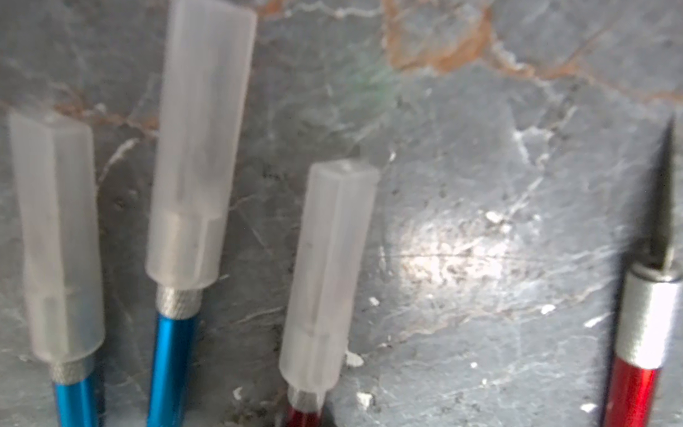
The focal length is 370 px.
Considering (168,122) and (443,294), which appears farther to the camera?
(443,294)

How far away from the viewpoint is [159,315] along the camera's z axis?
0.06m

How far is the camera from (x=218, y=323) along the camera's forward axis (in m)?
0.07

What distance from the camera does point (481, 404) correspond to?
91mm

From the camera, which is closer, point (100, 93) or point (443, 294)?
point (100, 93)

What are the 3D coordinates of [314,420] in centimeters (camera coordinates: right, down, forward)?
(-0.6, 4.3, 8.1)

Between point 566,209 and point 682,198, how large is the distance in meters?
0.02

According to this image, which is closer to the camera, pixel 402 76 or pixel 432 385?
pixel 402 76

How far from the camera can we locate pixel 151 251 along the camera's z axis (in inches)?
2.30

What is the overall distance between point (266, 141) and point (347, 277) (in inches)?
1.07

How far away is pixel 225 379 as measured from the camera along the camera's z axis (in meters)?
0.08

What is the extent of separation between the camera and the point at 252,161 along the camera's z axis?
6.4 centimetres

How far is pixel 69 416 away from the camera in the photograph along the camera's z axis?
0.07 metres

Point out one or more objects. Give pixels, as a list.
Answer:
- cloudy cap (327, 276)

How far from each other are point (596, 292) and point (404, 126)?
0.05 metres

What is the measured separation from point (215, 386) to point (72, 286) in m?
0.04

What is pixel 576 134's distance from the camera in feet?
0.23

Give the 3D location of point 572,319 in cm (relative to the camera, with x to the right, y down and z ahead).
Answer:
(4.8, 2.1, 8.4)
